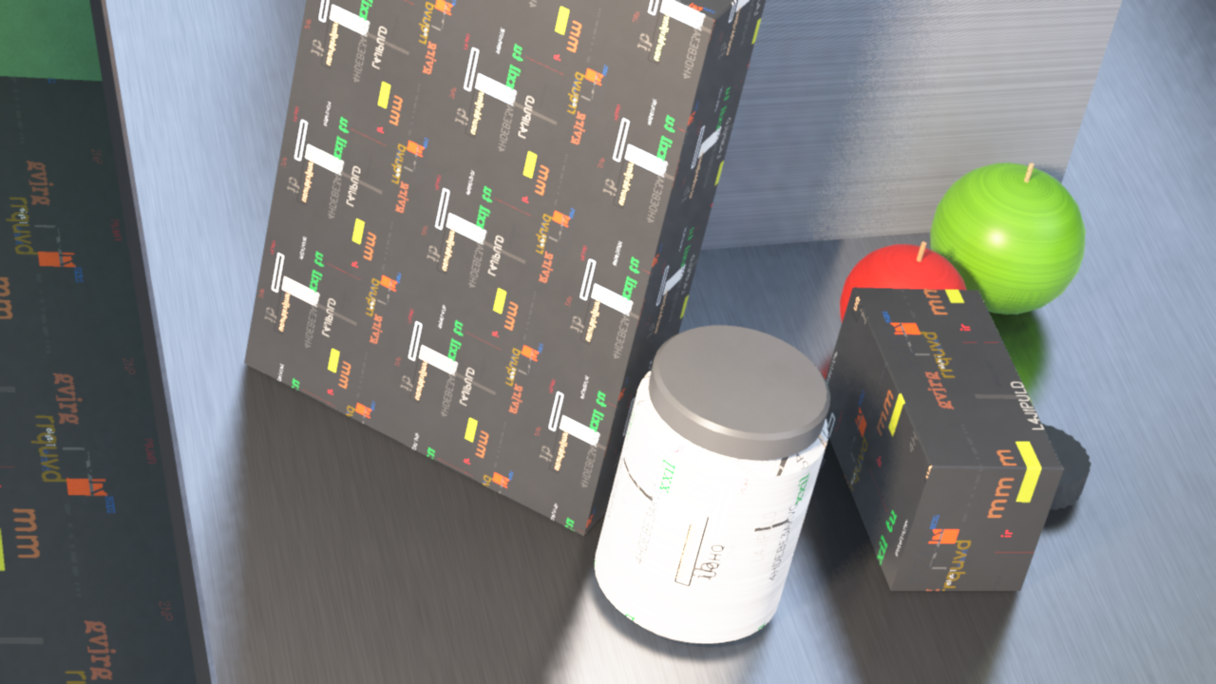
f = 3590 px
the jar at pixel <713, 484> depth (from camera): 1.52 m
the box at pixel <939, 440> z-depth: 1.61 m
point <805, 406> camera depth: 1.53 m
